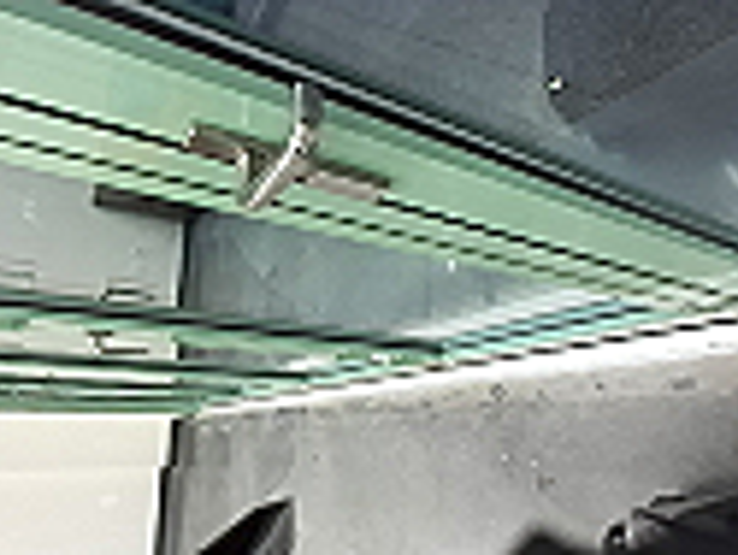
Okay, point (433, 445) versus point (221, 321): which one's closer to the camera? Tell me briefly. Answer: That would be point (221, 321).
Distance of point (581, 374) from the lens (m)? Tell me briefly. Answer: Estimated at 1.40 m.
From this vantage point, how far off is point (528, 363) (m)? Tell me briefly. Answer: Somewhere near 1.57 m.
how far away is point (369, 428) from the camera in this shot
In m, please. Tell me briefly. Answer: 2.29 m, roughly.
need distance point (221, 321) to point (528, 363)
In m, please. Tell me briefly. Answer: About 0.88 m.
Please give distance of point (298, 445) from point (581, 374). In m, please. Tell me briefly. Answer: roughly 1.87 m
which one closer to camera, point (457, 498) or point (298, 445)? Tell me briefly. Answer: Pretty sure it's point (457, 498).
